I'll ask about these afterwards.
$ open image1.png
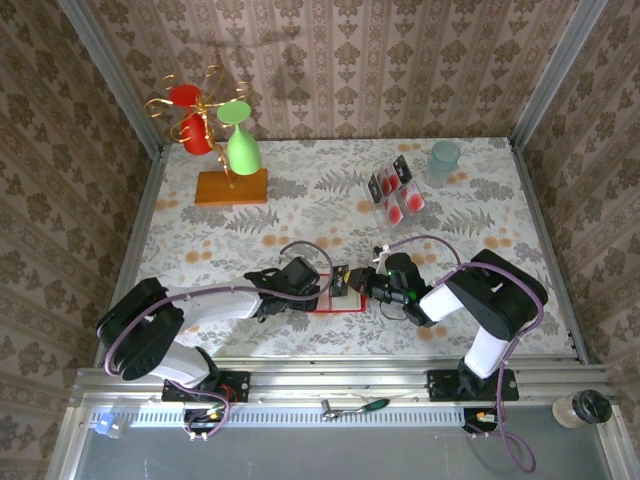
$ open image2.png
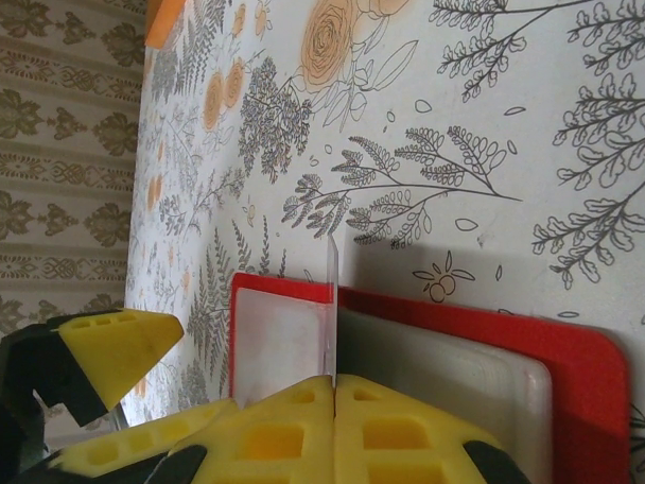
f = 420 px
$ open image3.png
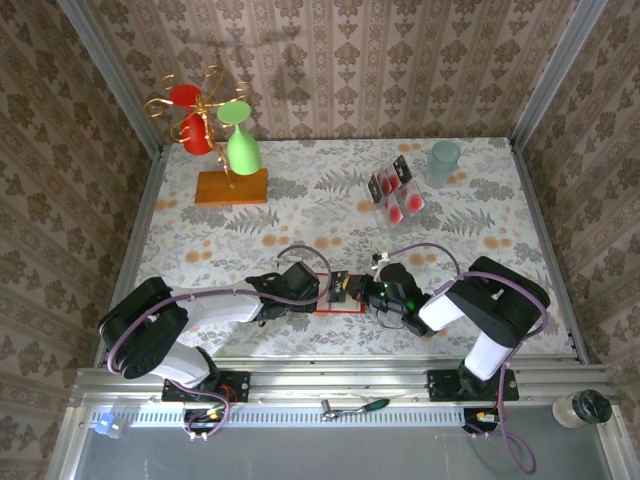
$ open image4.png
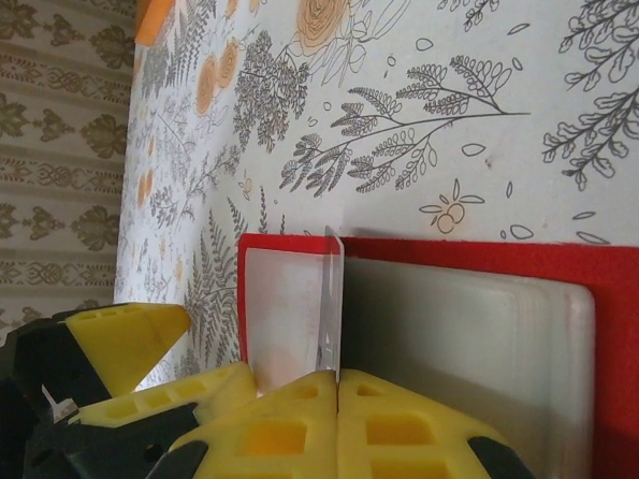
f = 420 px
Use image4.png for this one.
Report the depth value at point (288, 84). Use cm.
~18.2 centimetres

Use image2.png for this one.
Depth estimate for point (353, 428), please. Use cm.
~6.8 centimetres

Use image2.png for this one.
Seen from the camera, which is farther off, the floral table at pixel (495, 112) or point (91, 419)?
point (91, 419)

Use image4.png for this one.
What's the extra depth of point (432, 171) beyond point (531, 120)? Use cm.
~2.2 centimetres

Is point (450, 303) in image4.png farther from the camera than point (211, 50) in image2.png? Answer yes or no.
no

